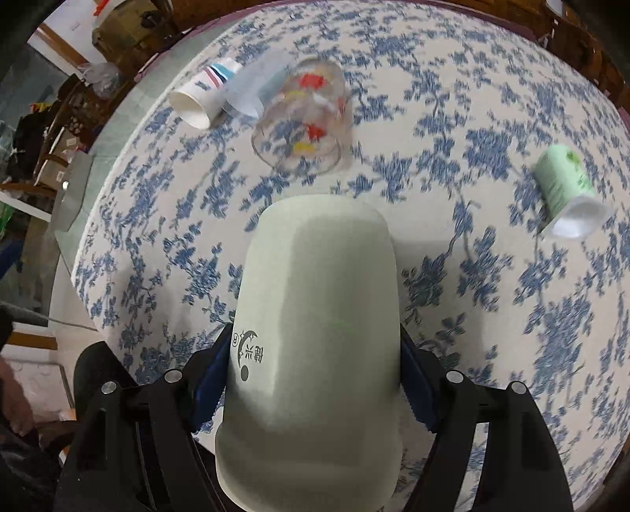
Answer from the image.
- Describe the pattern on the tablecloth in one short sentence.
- It has blue flowers and leaves on an off-white background.
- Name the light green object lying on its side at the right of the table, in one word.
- Cup
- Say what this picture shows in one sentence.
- A black gripper holds a pale, rounded container over a table with a floral cloth, where several cups are lying on their sides.
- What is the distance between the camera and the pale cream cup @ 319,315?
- 8.1 cm
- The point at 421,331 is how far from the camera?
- 14.5 cm
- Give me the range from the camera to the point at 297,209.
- 9.6 cm
